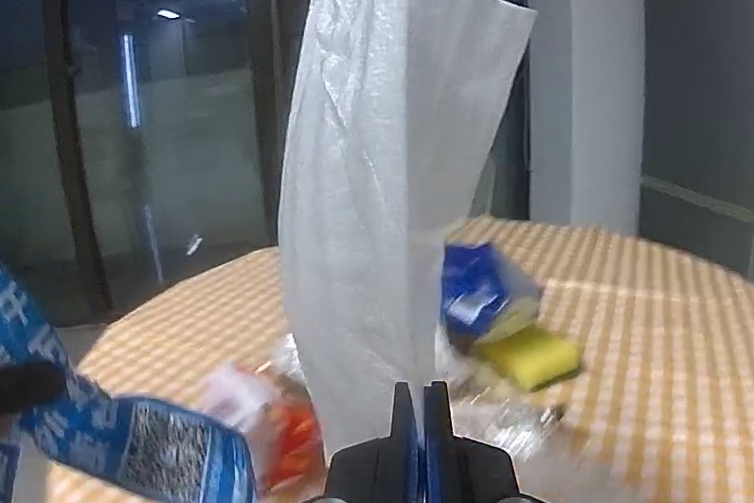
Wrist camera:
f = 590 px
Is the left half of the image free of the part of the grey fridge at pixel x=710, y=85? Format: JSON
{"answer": "yes"}

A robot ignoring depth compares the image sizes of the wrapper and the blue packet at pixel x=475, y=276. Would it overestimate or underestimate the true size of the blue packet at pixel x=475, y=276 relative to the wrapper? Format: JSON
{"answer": "underestimate"}

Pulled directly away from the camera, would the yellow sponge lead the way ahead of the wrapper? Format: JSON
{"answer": "yes"}

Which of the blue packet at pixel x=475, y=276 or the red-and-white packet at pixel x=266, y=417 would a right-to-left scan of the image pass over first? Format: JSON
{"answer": "the blue packet"}

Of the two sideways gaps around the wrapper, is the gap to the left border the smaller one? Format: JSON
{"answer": "yes"}

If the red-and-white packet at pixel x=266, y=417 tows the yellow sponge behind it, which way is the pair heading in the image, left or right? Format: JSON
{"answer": "left"}

